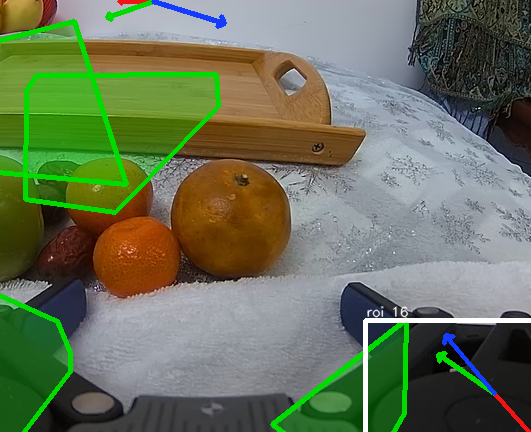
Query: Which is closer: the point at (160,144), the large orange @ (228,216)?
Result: the large orange @ (228,216)
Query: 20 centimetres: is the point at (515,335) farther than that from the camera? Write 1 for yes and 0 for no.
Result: 0
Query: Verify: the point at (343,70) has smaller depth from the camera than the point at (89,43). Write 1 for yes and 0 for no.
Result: 0
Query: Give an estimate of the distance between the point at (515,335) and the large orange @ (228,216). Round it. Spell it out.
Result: eleven centimetres
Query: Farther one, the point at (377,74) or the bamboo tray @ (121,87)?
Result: the point at (377,74)
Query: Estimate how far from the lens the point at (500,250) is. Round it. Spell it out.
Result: twenty-three centimetres
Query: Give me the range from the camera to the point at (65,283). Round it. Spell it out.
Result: twelve centimetres
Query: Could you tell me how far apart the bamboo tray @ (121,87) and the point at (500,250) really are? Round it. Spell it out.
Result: thirty-two centimetres
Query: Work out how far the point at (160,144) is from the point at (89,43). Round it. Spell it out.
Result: twenty-seven centimetres
